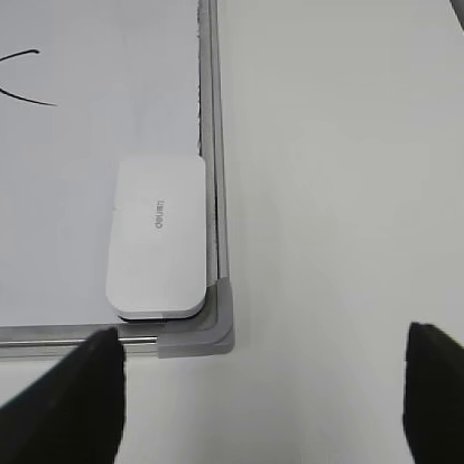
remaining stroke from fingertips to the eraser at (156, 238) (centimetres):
22
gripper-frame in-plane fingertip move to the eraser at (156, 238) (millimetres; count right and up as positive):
[-64, -64]
